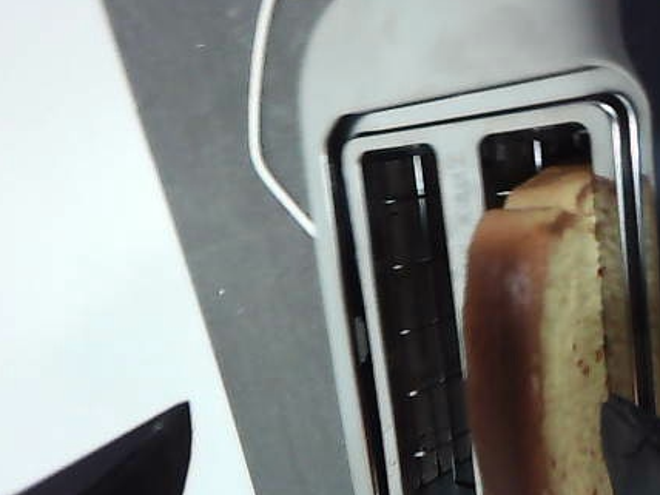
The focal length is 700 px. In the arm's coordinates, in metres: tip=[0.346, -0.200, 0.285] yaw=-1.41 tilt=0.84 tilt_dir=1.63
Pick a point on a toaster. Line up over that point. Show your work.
Toaster: pixel (637, 47)
Going straight down, the gripper lands at: (575, 345)
Gap right in the picture ≈ -0.005 m (measured parallel to the ground, though from here the point appears right of the landing spot)
Gap up in the picture ≈ 0.070 m
Picture right, in the arm's axes = (cos(yaw), sin(yaw)) = (cos(-1.41), sin(-1.41)) = (0.160, -0.987)
Picture up, in the arm's axes = (-sin(yaw), cos(yaw)) = (0.987, 0.160)
Move = gap right * picture right + gap up * picture up = -0.005 * (0.160, -0.987) + 0.070 * (0.987, 0.160) = (0.068, 0.016) m
New position = tip + move = (0.346, -0.200) + (0.068, 0.016) = (0.414, -0.184) m
Length of the move = sqrt(0.068^2 + 0.016^2) = 0.070 m
Lined up to begin with (within 0.02 m)? 0.070 >= 0.02, so no
